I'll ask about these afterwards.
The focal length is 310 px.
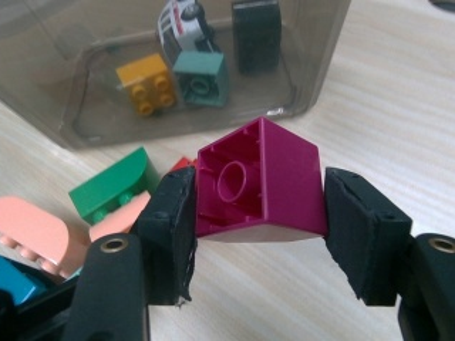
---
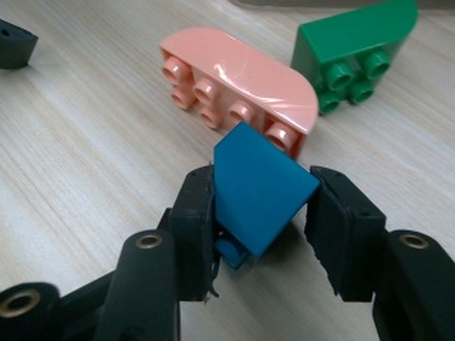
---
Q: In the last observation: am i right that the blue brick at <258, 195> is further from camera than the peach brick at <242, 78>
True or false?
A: False.
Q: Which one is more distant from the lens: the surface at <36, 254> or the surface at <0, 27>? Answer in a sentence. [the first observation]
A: The surface at <36, 254> is further away.
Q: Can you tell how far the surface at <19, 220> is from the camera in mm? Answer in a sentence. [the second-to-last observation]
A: It's roughly 164 mm from the lens.
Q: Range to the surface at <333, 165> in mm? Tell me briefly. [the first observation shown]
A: About 196 mm.
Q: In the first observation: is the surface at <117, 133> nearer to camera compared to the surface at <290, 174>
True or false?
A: False.
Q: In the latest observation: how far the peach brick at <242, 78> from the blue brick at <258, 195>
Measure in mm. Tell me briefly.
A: Around 47 mm, point to point.
